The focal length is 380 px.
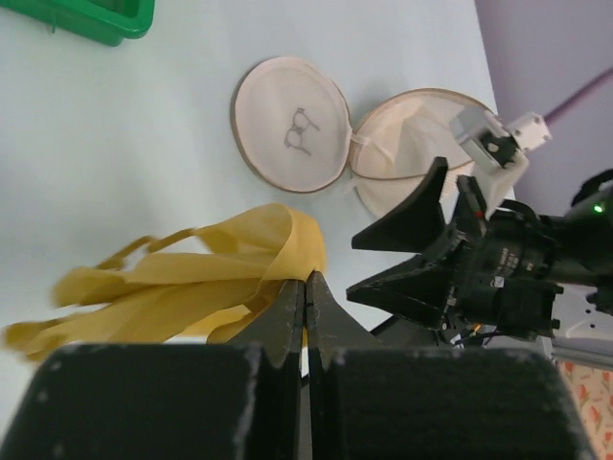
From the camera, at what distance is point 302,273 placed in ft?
0.446

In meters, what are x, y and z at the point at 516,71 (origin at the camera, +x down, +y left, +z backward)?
(-0.311, -0.404, -0.727)

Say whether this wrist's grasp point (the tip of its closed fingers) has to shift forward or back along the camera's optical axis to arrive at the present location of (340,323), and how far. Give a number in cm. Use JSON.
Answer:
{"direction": "back", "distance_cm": 5.8}

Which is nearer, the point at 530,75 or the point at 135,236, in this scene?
the point at 135,236

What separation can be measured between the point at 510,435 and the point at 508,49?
871mm

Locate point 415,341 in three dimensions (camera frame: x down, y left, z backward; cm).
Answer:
(16.5, -15.7, -55.6)

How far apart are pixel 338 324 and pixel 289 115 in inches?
15.23

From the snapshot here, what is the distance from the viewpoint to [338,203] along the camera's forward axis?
0.481 meters

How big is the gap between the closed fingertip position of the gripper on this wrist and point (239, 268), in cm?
2.7

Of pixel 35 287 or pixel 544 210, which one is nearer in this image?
pixel 35 287

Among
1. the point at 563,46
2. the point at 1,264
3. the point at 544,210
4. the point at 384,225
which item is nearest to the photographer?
the point at 1,264

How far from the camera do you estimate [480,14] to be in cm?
74.0

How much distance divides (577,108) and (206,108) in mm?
669

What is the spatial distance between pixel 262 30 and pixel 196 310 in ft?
1.231

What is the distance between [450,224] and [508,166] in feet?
0.181

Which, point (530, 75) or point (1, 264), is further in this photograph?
point (530, 75)

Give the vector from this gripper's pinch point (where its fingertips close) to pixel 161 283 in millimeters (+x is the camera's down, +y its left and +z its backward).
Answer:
(6, 65, -18)

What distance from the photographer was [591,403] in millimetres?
800

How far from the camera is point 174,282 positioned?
0.541ft

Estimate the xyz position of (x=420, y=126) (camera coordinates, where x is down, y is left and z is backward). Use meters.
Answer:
(-0.153, -0.164, -0.554)

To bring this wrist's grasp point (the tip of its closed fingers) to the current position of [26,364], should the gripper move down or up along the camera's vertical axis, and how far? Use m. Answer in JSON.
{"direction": "down", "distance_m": 0.085}

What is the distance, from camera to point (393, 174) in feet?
1.706

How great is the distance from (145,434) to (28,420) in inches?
0.40

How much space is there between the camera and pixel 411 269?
294 mm

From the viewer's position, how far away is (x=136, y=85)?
342 mm

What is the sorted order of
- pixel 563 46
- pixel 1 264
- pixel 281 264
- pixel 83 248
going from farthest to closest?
pixel 563 46 → pixel 83 248 → pixel 1 264 → pixel 281 264

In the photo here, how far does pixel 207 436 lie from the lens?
0.030 m
